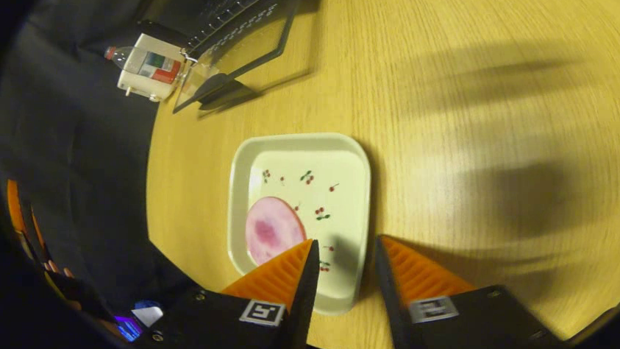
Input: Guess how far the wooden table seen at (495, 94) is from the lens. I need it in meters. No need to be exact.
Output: 0.10 meters.
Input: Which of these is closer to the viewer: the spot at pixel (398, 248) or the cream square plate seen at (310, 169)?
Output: The spot at pixel (398, 248).
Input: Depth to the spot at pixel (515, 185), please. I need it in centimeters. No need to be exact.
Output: 9 centimeters.
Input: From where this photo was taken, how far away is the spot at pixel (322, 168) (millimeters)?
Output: 170 millimeters.
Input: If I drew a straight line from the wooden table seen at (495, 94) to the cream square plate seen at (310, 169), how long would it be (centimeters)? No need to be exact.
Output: 14 centimeters.
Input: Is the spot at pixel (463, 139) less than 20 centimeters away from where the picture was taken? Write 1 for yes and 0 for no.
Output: 1
